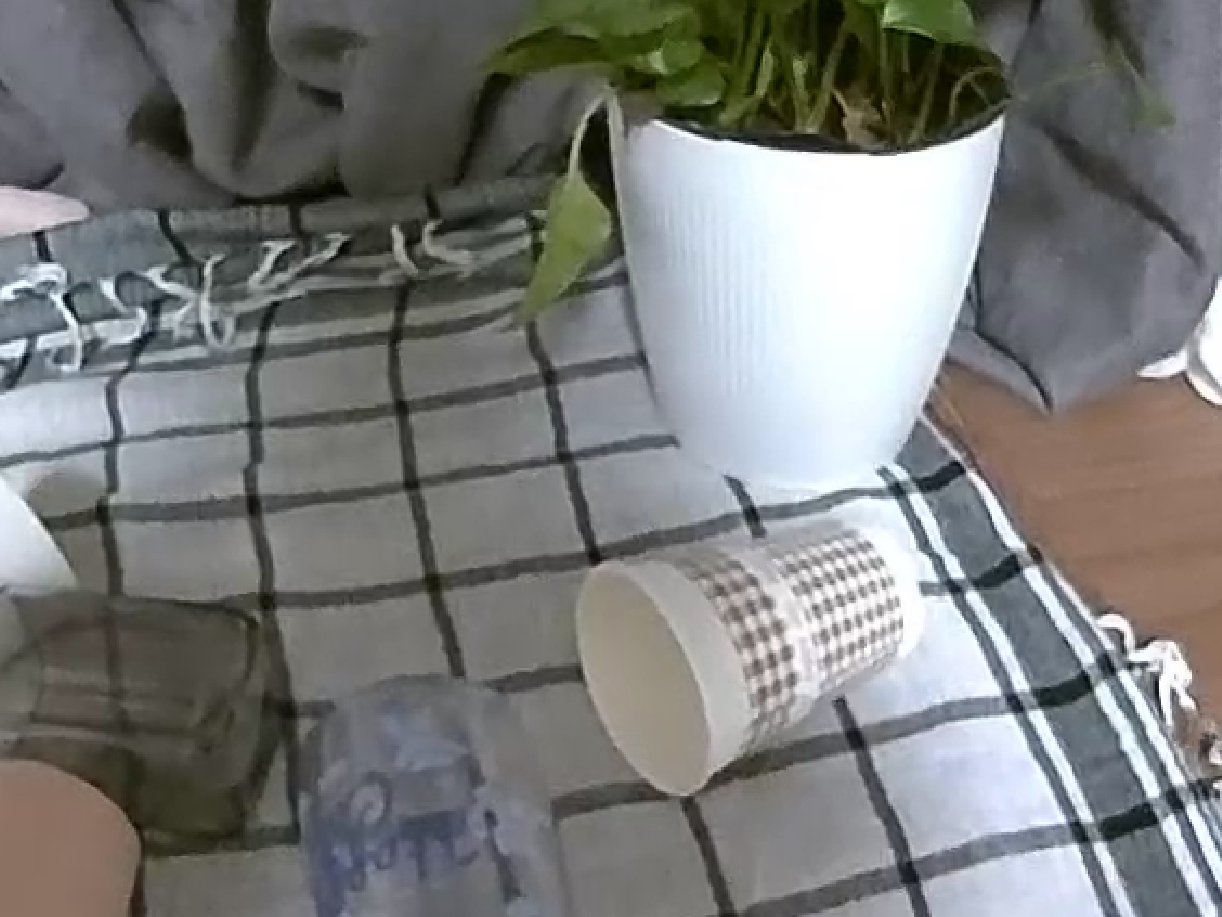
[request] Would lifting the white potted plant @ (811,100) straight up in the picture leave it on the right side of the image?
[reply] yes
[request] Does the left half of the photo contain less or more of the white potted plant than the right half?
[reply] less
